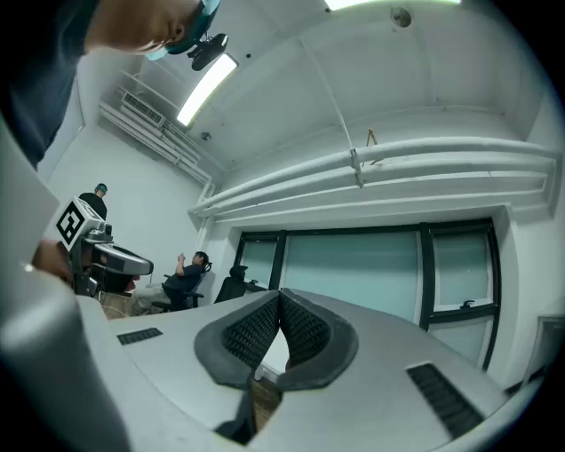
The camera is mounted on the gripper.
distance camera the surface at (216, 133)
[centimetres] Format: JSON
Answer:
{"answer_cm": 211.7}
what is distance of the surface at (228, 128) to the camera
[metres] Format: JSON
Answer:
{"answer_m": 2.007}
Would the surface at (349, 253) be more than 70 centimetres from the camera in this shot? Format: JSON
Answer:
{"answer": true}
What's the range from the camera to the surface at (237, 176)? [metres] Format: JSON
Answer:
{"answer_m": 2.772}
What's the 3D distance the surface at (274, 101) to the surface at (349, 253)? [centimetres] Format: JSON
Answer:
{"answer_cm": 227.4}
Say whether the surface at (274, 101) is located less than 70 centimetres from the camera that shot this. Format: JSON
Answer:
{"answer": false}
